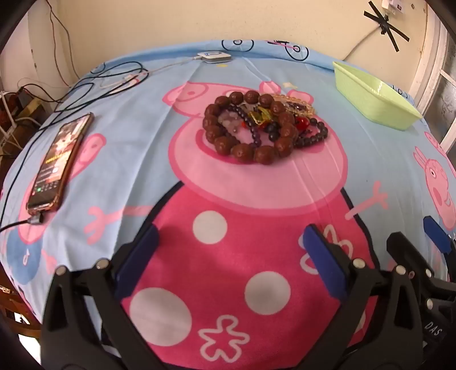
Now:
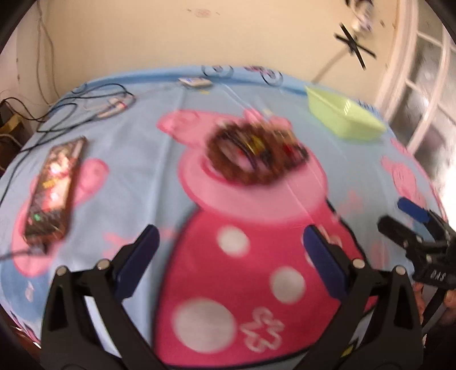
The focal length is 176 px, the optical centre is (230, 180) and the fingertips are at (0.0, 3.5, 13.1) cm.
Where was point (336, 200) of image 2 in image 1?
[355, 190]
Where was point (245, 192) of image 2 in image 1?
[238, 170]
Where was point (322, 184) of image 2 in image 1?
[340, 169]
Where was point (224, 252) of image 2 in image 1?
[197, 238]
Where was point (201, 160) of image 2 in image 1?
[197, 132]
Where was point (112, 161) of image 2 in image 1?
[110, 135]
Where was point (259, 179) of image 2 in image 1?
[257, 154]
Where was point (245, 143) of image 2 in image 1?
[250, 114]
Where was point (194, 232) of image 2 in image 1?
[169, 212]
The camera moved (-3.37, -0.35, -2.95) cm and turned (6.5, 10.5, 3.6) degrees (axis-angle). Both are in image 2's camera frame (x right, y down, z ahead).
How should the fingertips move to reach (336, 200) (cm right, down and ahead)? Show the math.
Same point in image 1: (355, 190)
Lens distortion: too large to triangulate
Estimated depth ≈ 17.7 cm
Right of the camera ≈ 12.3 cm
Down from the camera ≈ 2.4 cm
Offset = (right, down, depth) - fingertips = (12.3, 2.4, 17.7) - (0.0, 3.5, 13.1) = (12.3, -1.1, 4.6) cm
Between the fingers? no
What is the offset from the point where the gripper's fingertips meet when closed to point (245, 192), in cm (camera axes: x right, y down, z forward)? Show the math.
Same point in image 1: (238, 170)
Lens distortion: small
With the camera's turn undone = (238, 170) rotated by (-6.5, -10.5, -3.6) degrees = (206, 191)
Disparity in x = 206 - 245 = -39 px
Pixels from centre = 206 - 230 = -24 px
Depth = (focal length · move right - pixels from centre · move ahead) / disparity = (176 · (-3.37) - (-24) · (-2.95)) / (-39) = (-593.12 - 70.8) / (-39) = -663.92 / (-39) = 17.0 cm
Right of the camera = (x - centre x) · depth / focal length = (245 - 230) · 17.0 / 176 = 1.4 cm
Down from the camera = (y - centre y) · depth / focal length = (192 - 180) · 17.0 / 176 = 1.2 cm
Offset = (right, down, depth) - fingertips = (1.4, 1.2, 17.0) - (0.0, 3.5, 13.1) = (1.4, -2.3, 3.9) cm
Between the fingers? no
